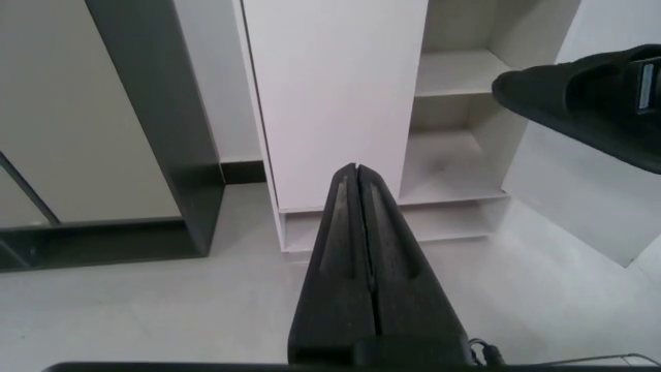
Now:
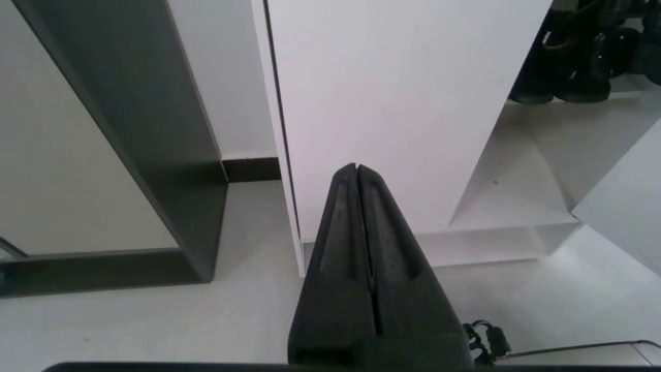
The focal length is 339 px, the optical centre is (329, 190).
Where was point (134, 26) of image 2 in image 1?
[158, 45]
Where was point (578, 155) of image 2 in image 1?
[501, 141]
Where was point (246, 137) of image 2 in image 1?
[240, 143]
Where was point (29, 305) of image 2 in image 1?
[54, 276]
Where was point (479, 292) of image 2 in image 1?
[435, 263]
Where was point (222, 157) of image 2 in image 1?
[220, 160]
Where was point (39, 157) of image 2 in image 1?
[87, 129]
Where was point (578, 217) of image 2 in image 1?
[507, 192]
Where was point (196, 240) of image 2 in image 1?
[196, 216]
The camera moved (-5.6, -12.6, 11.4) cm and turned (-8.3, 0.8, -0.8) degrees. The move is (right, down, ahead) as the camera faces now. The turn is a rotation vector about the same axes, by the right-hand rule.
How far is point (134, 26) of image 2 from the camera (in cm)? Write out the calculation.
Match in image 1: (158, 45)
Lens distortion: small
With the camera's turn undone = (158, 45) rotated by (8.3, -0.8, 0.8) degrees = (141, -22)
Disparity in y = -22 - 26 = -48 px
Pixels from centre = -22 - 190 = -212 px
Depth = (focal length · move down - pixels from centre · move ahead) / disparity = (339 · (-12.6) - (-212) · 11.4) / (-48) = (-4271.4 - (-2416.8)) / (-48) = -1854.6 / (-48) = 38.6 cm
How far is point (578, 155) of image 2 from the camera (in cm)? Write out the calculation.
Match in image 1: (501, 141)
Lens distortion: small
With the camera's turn undone = (501, 141) rotated by (8.3, -0.8, 0.8) degrees = (501, 92)
Disparity in x = 501 - 578 = -77 px
Pixels from centre = 501 - 329 = 172 px
Depth = (focal length · move right - pixels from centre · move ahead) / disparity = (339 · (-5.6) - 172 · 11.4) / (-77) = (-1898.4 - 1960.8) / (-77) = -3859.2 / (-77) = 50.1 cm
